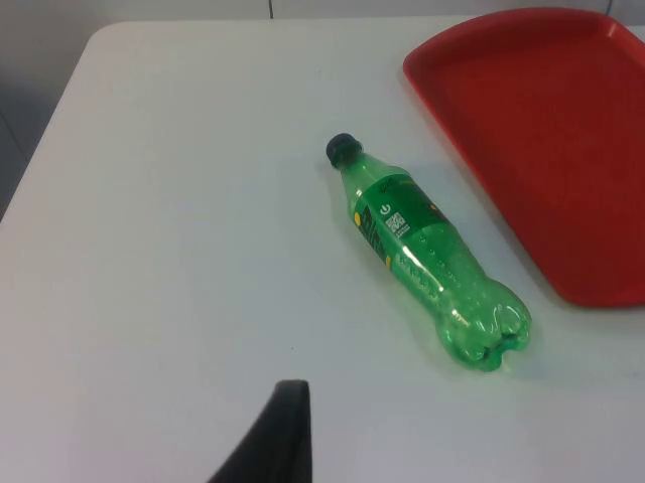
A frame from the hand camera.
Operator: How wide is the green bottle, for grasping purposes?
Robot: Around 2 in
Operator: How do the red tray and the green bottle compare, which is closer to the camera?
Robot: The green bottle
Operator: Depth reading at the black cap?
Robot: Around 21 in
